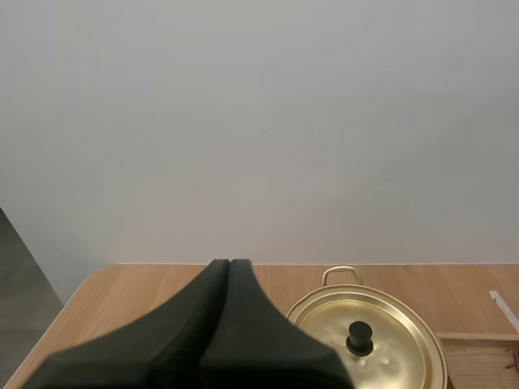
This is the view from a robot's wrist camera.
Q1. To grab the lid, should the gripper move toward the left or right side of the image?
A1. Right.

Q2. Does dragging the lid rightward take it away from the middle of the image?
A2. Yes.

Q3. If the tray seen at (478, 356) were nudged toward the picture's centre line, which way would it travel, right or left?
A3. Left.

